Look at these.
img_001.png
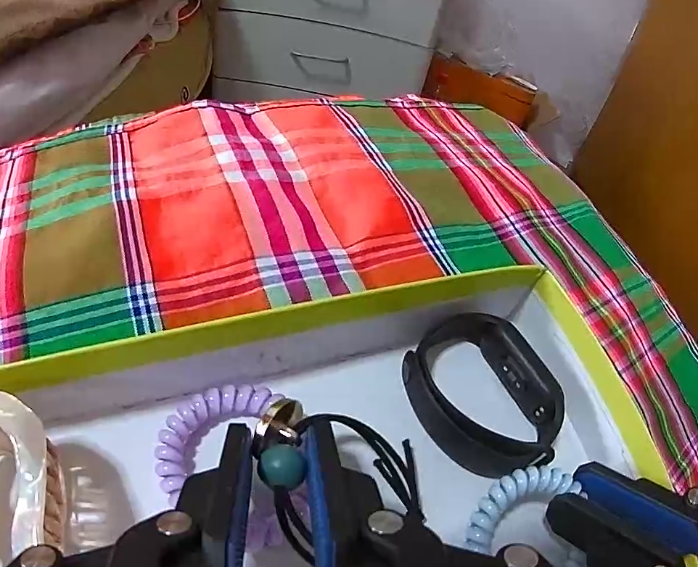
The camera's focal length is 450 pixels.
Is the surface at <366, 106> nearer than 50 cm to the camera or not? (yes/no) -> yes
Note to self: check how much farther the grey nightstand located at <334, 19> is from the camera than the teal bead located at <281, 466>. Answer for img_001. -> 55.7 cm
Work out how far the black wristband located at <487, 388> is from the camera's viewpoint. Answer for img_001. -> 16.9 cm
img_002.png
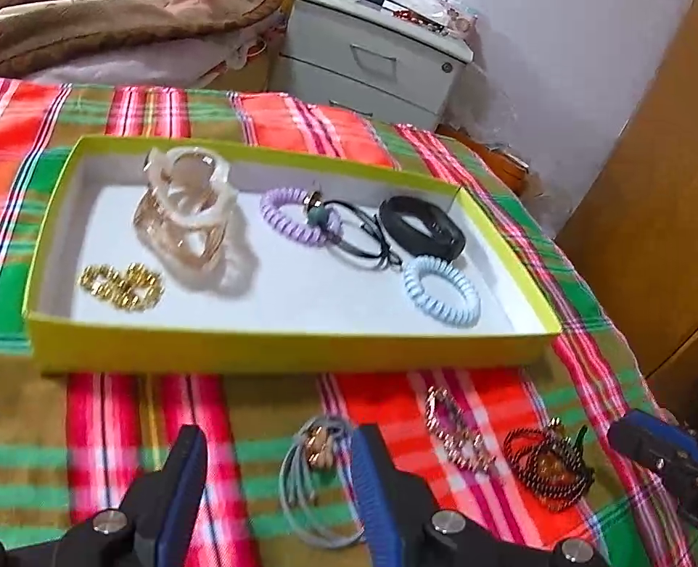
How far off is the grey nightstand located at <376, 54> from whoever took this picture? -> 87.2 cm
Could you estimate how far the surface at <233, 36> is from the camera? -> 71.8 cm
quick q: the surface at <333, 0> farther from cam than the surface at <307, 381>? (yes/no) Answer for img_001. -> yes
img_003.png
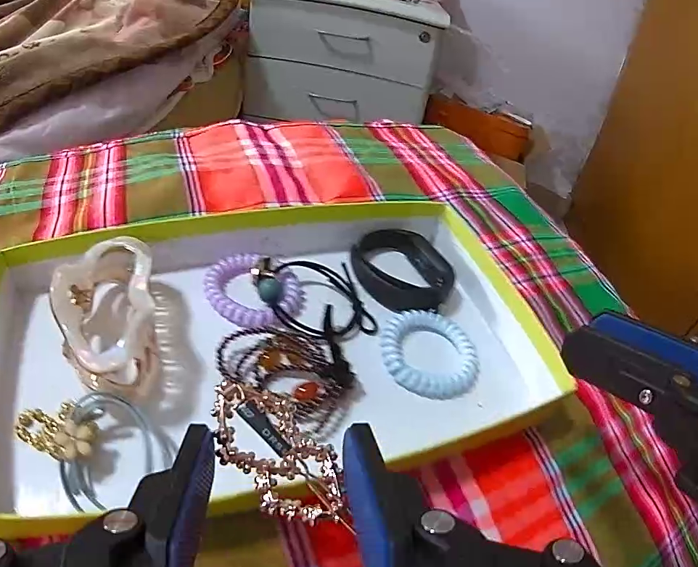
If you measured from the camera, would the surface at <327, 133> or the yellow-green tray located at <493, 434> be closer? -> the yellow-green tray located at <493, 434>
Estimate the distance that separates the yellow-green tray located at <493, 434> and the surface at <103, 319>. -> 20.3 cm
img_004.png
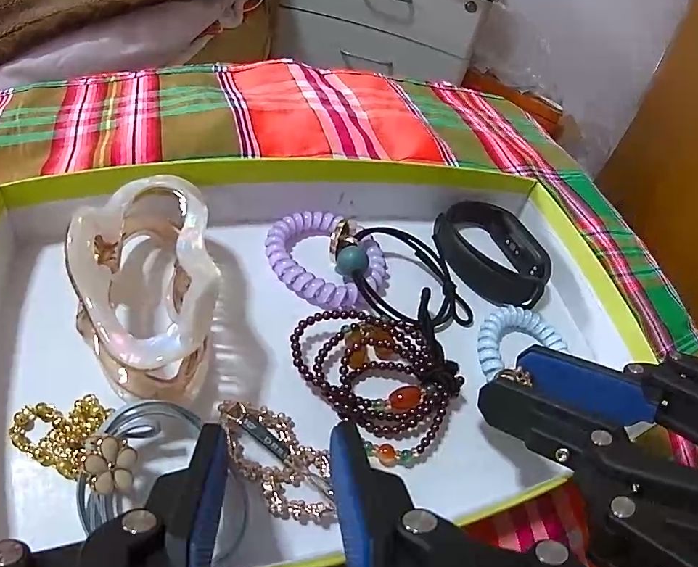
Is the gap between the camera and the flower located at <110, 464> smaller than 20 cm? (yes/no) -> yes
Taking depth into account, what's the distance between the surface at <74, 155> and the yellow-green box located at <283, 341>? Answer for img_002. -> 16.3 cm
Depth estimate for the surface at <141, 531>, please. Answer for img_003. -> 6.7 cm
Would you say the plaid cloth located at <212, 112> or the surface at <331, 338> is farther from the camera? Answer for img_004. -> the plaid cloth located at <212, 112>
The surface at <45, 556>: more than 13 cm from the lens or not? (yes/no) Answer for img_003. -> no
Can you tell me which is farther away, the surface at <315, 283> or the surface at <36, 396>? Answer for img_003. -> the surface at <315, 283>
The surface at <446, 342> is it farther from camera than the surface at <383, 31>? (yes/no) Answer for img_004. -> no
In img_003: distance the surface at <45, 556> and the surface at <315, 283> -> 21.0 cm
